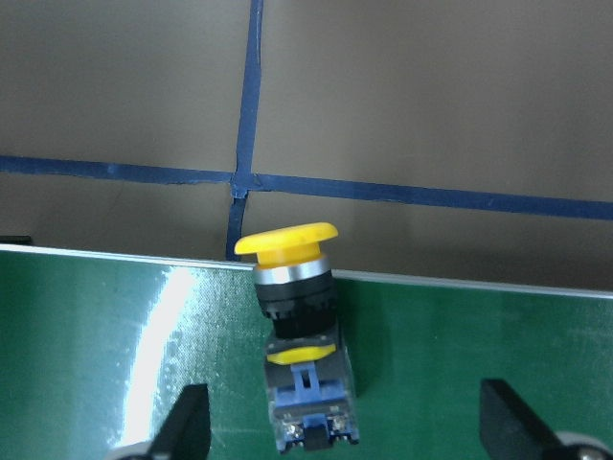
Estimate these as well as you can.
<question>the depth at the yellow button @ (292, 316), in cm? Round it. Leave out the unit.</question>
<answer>17</answer>
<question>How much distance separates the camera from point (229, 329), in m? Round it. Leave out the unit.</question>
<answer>0.19</answer>
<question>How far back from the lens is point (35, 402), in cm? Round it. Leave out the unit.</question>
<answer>20</answer>
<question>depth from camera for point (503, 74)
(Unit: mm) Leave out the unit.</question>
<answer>255</answer>
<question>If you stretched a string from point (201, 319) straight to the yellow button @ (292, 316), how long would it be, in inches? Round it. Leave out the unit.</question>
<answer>2</answer>
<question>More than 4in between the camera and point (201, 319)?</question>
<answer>Yes</answer>
